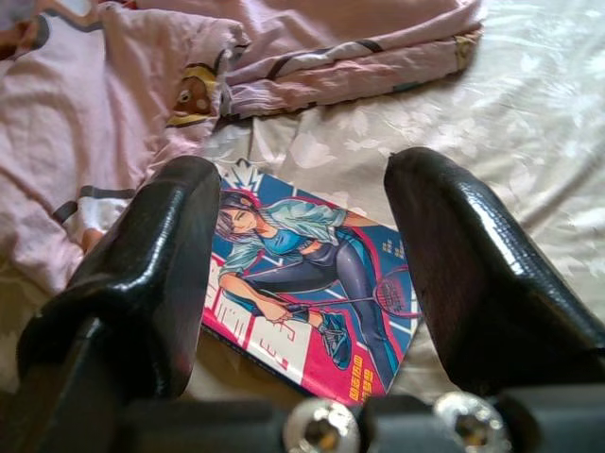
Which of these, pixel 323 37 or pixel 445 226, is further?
pixel 323 37

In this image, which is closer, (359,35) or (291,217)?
(291,217)

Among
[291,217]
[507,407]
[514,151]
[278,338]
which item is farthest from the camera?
[514,151]

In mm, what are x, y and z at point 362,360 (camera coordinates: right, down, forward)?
(44, 95, 261)

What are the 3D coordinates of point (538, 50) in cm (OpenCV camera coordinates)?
(33.5, -24.2, 52.4)

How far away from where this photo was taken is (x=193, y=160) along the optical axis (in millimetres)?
86

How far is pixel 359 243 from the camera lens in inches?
12.42

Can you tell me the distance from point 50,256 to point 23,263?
0.062 ft

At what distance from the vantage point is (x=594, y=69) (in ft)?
1.624

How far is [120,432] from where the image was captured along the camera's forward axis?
50 millimetres

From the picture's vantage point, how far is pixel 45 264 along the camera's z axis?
11.61 inches

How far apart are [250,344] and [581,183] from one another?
35.8cm

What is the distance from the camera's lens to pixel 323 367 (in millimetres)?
257

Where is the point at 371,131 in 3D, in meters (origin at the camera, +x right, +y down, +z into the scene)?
(0.079, -0.101, 0.418)

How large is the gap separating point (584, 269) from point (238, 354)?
0.966 ft

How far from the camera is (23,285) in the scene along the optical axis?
30.4 cm

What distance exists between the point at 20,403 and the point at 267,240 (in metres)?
0.268

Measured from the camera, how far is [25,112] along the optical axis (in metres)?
0.337

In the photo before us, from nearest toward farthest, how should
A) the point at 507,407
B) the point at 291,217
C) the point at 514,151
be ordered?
the point at 507,407 → the point at 291,217 → the point at 514,151

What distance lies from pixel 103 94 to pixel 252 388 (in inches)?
12.50

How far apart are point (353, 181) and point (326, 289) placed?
12.7cm

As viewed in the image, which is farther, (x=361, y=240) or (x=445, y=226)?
(x=361, y=240)

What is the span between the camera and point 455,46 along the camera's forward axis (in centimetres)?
46.6
